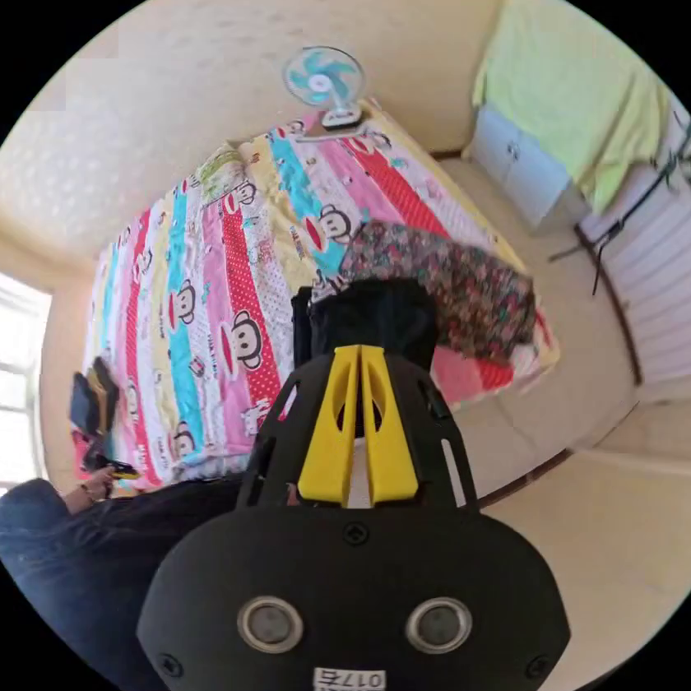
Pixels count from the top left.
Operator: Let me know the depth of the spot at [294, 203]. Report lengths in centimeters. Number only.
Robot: 77.5
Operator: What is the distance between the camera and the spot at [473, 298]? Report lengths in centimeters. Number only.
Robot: 54.8
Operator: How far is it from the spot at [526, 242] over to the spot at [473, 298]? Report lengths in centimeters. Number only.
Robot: 116.0
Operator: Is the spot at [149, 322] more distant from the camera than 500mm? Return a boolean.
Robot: True
